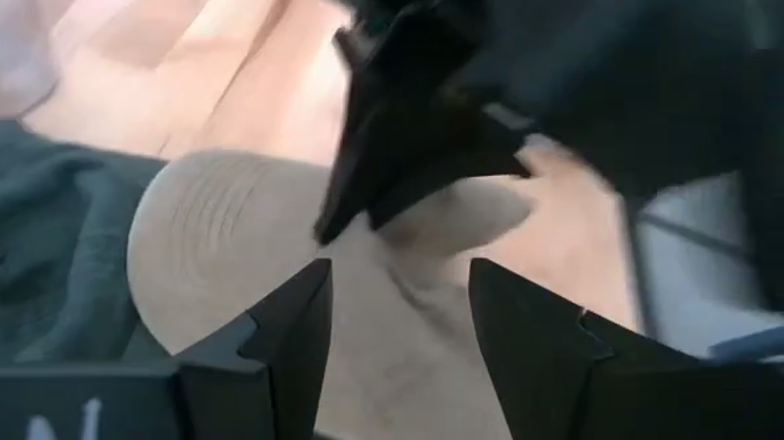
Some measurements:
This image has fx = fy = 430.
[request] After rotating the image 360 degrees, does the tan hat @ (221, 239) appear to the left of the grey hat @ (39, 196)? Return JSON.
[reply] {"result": "no"}
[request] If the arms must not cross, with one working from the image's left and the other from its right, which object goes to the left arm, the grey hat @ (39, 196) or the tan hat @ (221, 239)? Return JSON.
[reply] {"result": "the grey hat"}
